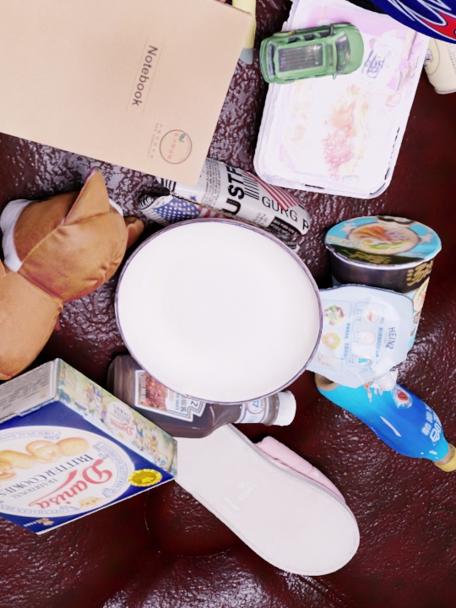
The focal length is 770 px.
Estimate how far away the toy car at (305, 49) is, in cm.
64.6
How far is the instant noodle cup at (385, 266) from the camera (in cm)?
78.4
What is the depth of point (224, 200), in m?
0.694
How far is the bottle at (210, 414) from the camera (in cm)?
78.9
